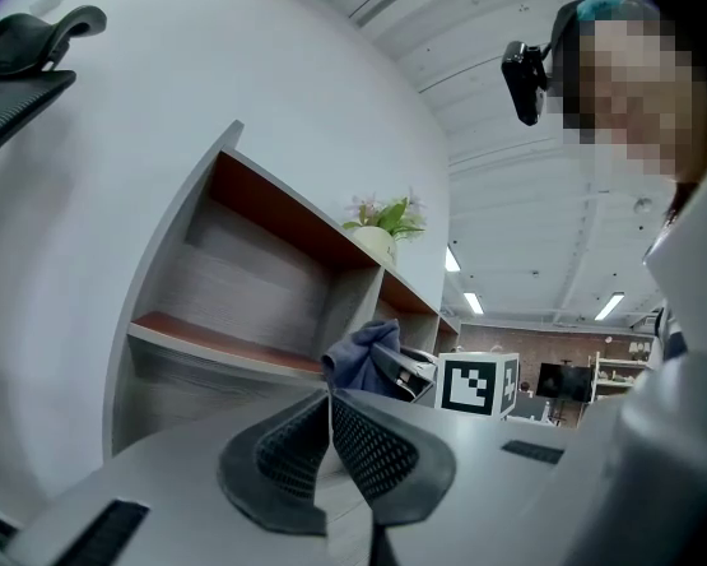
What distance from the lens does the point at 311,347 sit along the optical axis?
388 millimetres

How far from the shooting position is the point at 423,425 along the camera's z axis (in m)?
0.06

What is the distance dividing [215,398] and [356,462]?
30.5 cm

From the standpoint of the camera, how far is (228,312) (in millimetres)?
278

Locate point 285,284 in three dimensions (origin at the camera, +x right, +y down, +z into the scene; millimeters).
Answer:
(-130, 3, 355)

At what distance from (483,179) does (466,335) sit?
4.26 m

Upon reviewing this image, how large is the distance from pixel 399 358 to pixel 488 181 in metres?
2.24

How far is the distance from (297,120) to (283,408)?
561 mm

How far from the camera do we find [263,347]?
0.29 metres

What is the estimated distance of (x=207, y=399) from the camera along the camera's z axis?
23.1 cm

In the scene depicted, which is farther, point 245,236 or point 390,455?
point 245,236

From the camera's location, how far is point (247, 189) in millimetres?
224

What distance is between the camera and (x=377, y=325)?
0.30 m

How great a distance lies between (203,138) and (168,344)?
1.171 ft

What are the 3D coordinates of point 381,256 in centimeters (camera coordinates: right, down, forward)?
(5.5, -5.1, 37.4)

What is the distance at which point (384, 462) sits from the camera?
0.197ft

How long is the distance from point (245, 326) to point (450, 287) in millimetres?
4265

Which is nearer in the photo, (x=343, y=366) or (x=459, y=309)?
(x=343, y=366)

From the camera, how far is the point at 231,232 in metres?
0.28

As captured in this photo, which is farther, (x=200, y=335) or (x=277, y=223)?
(x=277, y=223)

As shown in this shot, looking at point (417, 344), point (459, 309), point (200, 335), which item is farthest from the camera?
point (459, 309)

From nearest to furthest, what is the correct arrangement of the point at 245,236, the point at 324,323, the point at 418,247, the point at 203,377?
the point at 203,377
the point at 245,236
the point at 324,323
the point at 418,247

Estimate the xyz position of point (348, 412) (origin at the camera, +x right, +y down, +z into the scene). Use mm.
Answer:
(-1, 64, 84)
